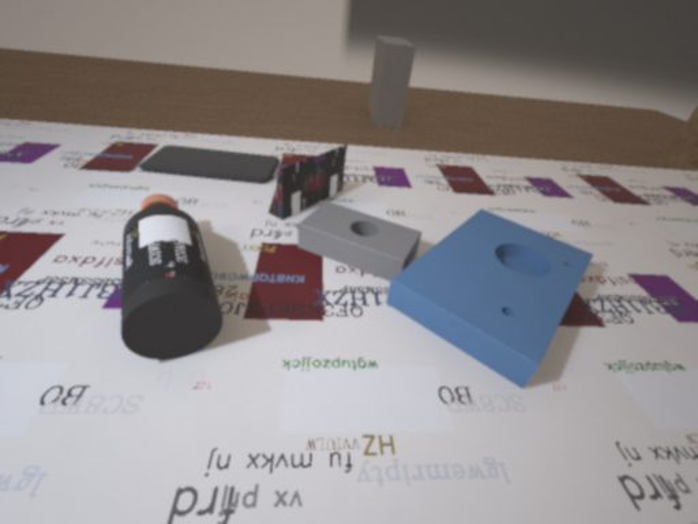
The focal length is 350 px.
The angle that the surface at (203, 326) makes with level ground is 90°.
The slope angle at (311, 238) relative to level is 90°.
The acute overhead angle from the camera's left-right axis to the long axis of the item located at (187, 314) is 64°.
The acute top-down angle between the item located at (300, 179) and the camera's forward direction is 32°.
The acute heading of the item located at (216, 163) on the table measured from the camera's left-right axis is 2°.
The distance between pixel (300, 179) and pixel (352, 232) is 9.1 cm.
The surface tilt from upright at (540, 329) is 90°.
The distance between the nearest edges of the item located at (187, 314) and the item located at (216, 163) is 11.5 cm.
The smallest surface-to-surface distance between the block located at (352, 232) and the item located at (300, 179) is 3.3 cm.
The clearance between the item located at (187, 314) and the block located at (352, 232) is 8.0 cm.
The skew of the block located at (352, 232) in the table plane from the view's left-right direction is 26°.
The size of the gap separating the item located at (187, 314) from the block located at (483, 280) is 12.0 cm.
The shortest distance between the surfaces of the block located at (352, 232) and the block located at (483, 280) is 0.5 cm.
